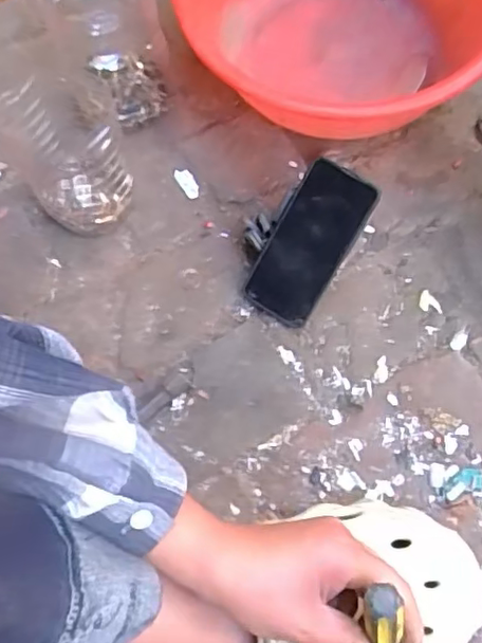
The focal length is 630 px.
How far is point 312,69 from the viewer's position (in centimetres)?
75.8

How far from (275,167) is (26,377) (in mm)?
463

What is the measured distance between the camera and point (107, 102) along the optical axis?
0.613 m

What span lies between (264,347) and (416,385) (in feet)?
0.499

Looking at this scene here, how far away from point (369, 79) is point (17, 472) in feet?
2.080

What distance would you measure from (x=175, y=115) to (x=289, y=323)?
0.300 meters

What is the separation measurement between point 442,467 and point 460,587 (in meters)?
0.155

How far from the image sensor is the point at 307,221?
0.607m

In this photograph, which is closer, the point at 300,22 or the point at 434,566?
the point at 434,566

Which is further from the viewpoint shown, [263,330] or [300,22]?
[300,22]

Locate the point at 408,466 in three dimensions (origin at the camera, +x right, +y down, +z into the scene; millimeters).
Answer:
(153, 131, 570)

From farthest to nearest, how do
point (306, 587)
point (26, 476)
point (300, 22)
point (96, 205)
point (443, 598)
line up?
point (300, 22)
point (96, 205)
point (443, 598)
point (306, 587)
point (26, 476)

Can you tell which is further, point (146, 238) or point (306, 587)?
point (146, 238)

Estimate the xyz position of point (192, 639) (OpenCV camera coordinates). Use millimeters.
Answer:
(-29, 196, 401)

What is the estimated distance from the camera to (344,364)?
0.614 meters

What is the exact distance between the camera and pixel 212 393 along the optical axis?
0.617m

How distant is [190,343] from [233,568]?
302 mm

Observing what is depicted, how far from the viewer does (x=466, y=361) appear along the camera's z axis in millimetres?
601

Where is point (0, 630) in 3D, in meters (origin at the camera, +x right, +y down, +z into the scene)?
(-0.097, 0.125, 0.268)

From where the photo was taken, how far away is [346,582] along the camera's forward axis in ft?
1.183

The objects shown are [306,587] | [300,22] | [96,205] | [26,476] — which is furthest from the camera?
[300,22]

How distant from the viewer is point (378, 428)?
0.584 metres

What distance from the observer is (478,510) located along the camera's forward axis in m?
0.552
